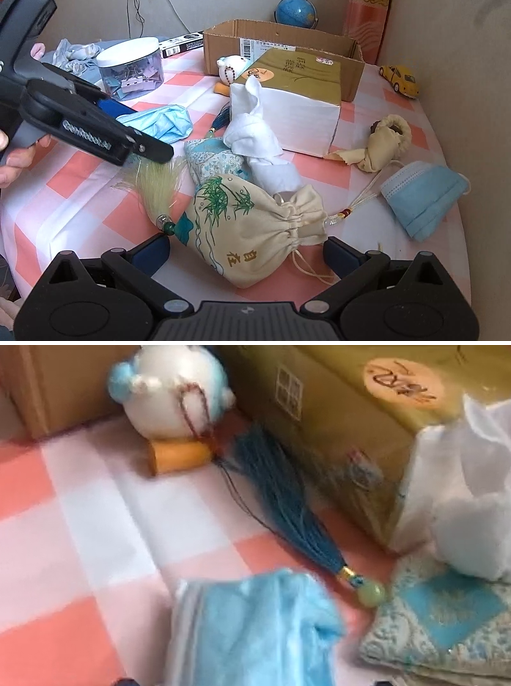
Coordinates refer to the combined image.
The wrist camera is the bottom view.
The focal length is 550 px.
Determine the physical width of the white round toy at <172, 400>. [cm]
Around 4.6 cm
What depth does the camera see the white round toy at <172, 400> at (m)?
Around 0.213 m
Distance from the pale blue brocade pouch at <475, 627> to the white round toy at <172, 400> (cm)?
Around 14.3 cm
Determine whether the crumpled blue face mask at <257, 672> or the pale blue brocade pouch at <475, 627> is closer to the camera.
The crumpled blue face mask
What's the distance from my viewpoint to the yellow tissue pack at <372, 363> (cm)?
Around 18.5 cm
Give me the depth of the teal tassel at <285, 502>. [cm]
Around 22.1 cm
